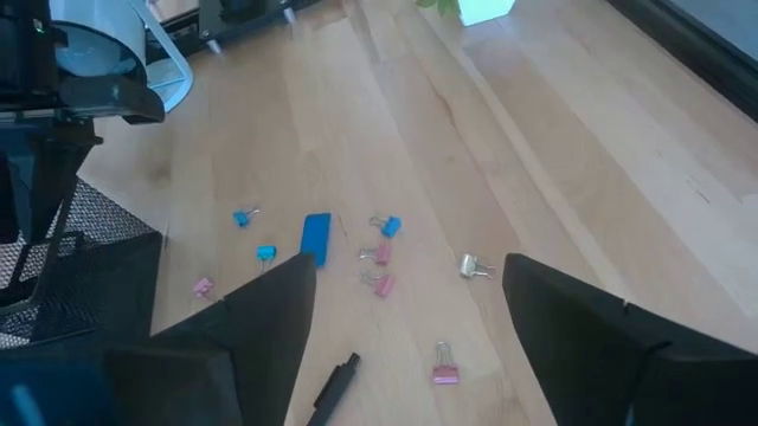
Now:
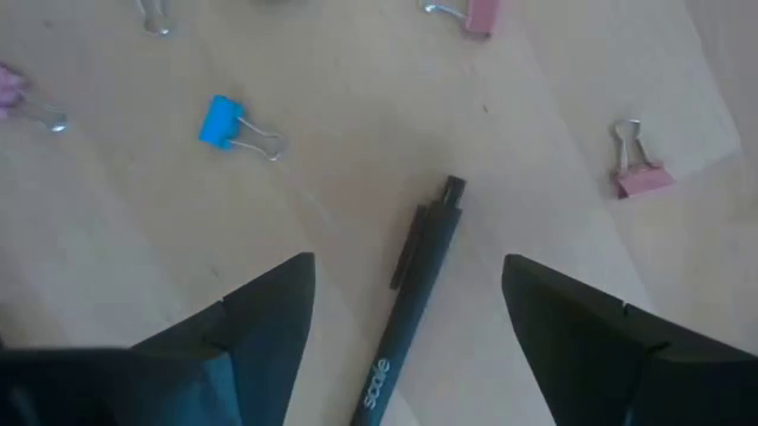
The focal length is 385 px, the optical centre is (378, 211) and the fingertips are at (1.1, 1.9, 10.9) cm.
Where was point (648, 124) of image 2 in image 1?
[453, 346]
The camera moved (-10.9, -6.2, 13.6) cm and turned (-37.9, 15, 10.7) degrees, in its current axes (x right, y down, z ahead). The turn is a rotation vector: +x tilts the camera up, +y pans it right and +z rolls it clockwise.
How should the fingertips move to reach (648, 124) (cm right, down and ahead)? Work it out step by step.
In image 1: (453, 346)
Lens distortion: small
Corrected for the turn = (453, 346) rotated by (37.9, -15, -10.7) degrees = (347, 75)
Parallax in x = 347 - 648 = -301 px
Pixels from centre = 347 - 378 = -31 px
Depth = (focal length * move right - pixels from centre * move ahead) / parallax = (385 * (-10.9) - (-31) * 13.6) / (-301) = (-4196.5 - (-421.6)) / (-301) = -3774.9 / (-301) = 12.5 cm
Right of the camera ≈ 8.9 cm
Down from the camera ≈ -2.9 cm
Offset = (right, down, depth) - fingertips = (8.9, -2.9, 12.5) - (1.1, 1.9, 10.9) = (7.8, -4.8, 1.6) cm
Between the fingers? no
